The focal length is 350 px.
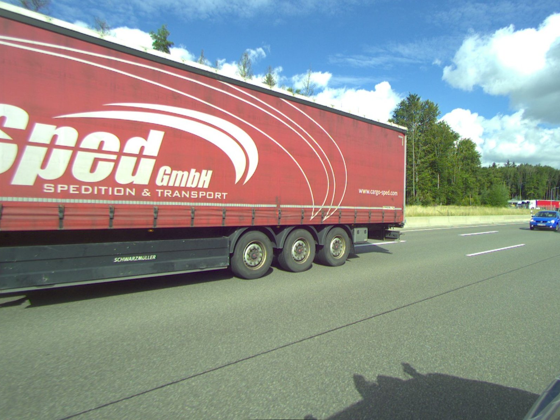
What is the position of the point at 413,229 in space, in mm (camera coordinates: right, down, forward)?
(9045, 1267, 23233)

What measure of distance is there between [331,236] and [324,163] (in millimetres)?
1788

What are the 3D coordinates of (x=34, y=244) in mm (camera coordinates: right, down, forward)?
(-3545, 483, 5121)

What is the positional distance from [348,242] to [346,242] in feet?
0.23

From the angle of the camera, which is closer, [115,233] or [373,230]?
[115,233]

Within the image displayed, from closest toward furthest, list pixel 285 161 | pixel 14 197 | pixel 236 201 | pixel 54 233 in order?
pixel 14 197
pixel 54 233
pixel 236 201
pixel 285 161

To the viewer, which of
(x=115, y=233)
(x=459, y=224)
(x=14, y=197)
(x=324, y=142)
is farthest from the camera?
(x=459, y=224)

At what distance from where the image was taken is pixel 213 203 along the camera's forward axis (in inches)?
255

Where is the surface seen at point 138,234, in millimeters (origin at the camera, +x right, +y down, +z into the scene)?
(-2400, 397, 5991)

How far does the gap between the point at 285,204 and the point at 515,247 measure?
10.4 meters

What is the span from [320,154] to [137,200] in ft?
14.4

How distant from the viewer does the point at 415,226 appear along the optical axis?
25069 mm

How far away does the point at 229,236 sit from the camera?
7099mm

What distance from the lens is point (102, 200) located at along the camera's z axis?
530 centimetres

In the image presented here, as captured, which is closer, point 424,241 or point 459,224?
point 424,241

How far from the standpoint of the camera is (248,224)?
24.3 ft

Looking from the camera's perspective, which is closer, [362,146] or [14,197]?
[14,197]

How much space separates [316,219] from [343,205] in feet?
3.43

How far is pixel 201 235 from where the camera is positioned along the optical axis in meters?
6.87

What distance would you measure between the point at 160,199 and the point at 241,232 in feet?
6.72

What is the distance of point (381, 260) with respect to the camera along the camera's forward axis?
9.59 metres

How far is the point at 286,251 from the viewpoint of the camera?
27.8ft

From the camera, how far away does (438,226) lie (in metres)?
26.6
